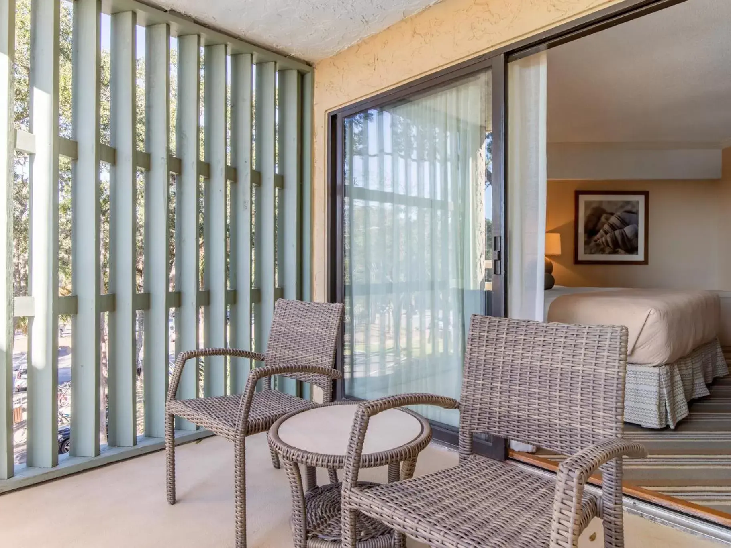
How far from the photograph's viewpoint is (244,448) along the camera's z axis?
169 centimetres

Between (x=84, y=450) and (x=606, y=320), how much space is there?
3014mm

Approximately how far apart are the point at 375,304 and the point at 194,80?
1711mm

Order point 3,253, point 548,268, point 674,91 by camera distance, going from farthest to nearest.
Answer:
point 548,268, point 674,91, point 3,253

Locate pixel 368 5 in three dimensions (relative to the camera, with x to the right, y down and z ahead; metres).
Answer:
(0.02, -1.43, 2.55)

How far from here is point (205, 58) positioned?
2969 mm

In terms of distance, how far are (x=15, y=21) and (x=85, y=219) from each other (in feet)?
3.04

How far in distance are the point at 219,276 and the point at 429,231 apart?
129 cm

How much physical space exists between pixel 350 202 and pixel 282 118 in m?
0.78

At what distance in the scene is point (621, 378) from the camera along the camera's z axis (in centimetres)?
128

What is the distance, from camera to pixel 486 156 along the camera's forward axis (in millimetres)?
2417

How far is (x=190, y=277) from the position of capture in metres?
2.82

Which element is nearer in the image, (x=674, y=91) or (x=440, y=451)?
(x=440, y=451)

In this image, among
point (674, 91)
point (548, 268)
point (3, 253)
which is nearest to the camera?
point (3, 253)

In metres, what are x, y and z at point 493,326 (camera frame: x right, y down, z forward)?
(0.43, 0.18, 1.60)

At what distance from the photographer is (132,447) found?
257 centimetres

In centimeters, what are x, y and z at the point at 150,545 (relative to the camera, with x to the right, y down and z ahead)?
(-76, 97, 173)

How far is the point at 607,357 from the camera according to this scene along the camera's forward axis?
4.35ft

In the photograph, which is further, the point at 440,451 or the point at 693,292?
the point at 693,292

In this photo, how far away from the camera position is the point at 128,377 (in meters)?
2.57

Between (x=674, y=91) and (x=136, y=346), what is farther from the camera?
(x=674, y=91)

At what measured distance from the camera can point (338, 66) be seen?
3172 mm

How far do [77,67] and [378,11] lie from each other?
1585mm
